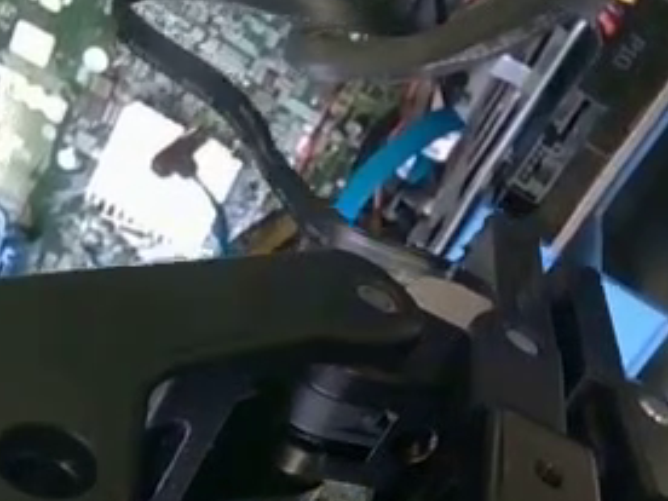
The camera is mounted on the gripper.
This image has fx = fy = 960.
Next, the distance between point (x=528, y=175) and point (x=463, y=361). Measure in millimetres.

about 97 millimeters

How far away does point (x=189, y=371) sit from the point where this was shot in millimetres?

about 92 millimeters

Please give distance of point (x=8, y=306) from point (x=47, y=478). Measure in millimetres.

about 18 millimeters

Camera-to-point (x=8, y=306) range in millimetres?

about 88 millimeters

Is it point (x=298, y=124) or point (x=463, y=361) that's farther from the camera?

point (x=298, y=124)

